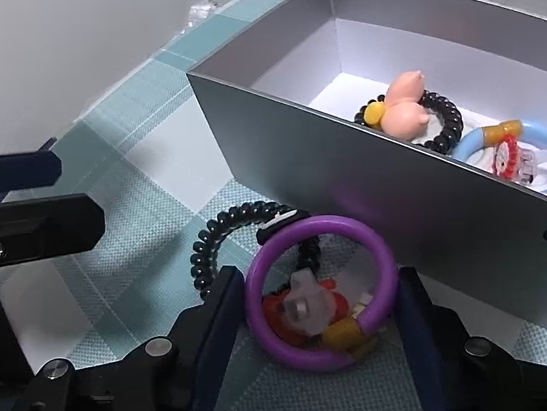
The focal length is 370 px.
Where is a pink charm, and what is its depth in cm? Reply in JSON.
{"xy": [410, 84], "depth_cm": 15.2}
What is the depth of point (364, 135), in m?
0.092
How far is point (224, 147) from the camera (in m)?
0.150
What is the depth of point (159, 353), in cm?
7.1
